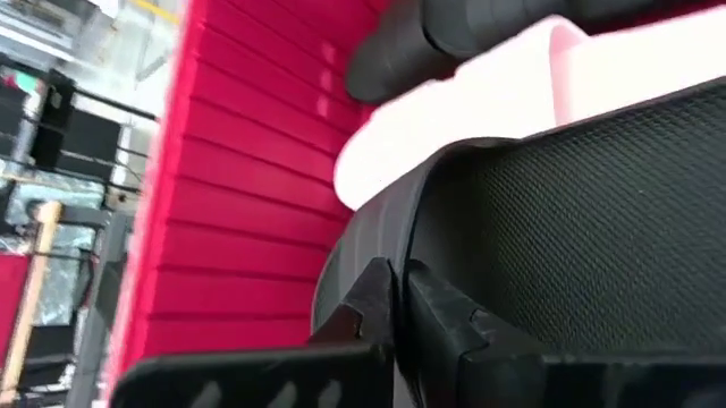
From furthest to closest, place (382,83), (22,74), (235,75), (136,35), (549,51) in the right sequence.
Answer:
(136,35), (22,74), (382,83), (235,75), (549,51)

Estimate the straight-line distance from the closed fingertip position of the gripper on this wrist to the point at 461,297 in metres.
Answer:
0.03

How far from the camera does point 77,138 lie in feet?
11.48

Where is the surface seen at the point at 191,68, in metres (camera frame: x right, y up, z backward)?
(-0.136, 0.108, -0.283)

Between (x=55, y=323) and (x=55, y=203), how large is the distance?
6.241 feet

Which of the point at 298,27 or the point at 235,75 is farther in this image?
the point at 298,27

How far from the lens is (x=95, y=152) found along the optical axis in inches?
142.51

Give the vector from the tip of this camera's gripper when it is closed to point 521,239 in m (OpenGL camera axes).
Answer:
(0.057, 0.005, -0.048)

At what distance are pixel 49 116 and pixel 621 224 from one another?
264.7 centimetres

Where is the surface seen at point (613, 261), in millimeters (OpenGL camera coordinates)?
(98, -21, -144)

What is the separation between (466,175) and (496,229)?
27 mm

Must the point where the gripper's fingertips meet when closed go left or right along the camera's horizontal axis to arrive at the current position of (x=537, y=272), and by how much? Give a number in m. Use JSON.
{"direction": "right", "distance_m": 0.062}

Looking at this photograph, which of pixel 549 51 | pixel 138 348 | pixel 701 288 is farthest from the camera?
pixel 138 348

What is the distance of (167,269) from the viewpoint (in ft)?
0.83

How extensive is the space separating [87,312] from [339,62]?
2.26 m

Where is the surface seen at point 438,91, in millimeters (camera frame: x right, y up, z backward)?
(54, 87, -273)

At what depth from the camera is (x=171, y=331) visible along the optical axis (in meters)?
0.25

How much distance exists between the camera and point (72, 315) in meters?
3.23

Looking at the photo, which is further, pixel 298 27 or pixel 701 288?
pixel 298 27

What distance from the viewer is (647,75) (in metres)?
0.19

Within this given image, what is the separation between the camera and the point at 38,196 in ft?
6.97

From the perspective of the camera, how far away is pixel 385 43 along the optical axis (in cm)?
34.4

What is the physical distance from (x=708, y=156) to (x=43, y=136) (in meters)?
2.68

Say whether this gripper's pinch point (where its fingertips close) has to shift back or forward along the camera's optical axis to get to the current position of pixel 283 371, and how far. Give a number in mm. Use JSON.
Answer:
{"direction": "back", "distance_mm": 75}

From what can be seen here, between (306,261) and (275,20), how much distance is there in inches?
8.93

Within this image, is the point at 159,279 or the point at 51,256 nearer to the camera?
the point at 159,279

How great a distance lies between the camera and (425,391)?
0.267 ft
